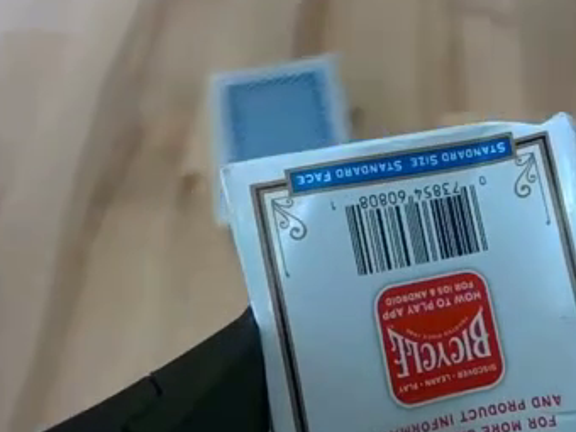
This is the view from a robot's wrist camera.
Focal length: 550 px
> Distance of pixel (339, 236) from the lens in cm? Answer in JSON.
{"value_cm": 9.3}
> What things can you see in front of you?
A Bicycle card box, a blue-backed playing card or deck, a wooden surface and a black gripper part
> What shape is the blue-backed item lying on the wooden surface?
A rectangle
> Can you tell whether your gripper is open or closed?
No, only a dark part is visible at the bottom edge, so it isn't clear whether the gripper is open or closed.
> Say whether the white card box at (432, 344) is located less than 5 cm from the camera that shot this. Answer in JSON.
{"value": false}
